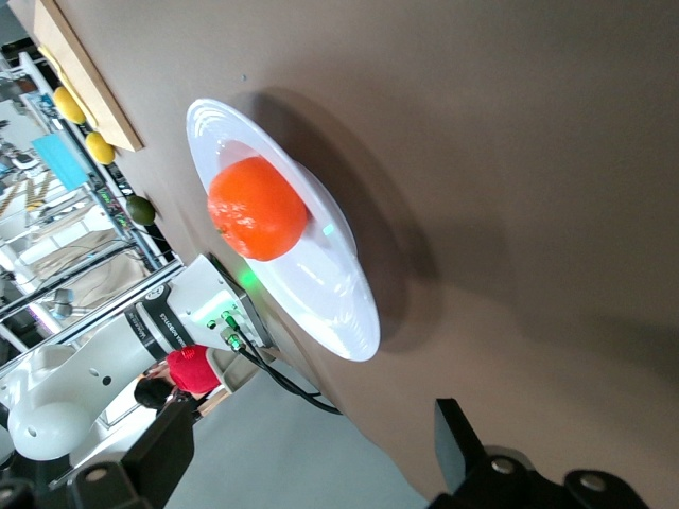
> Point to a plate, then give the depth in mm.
(342, 310), 313 mm
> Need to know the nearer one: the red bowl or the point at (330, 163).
The camera can't see the red bowl from here.
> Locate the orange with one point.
(257, 208)
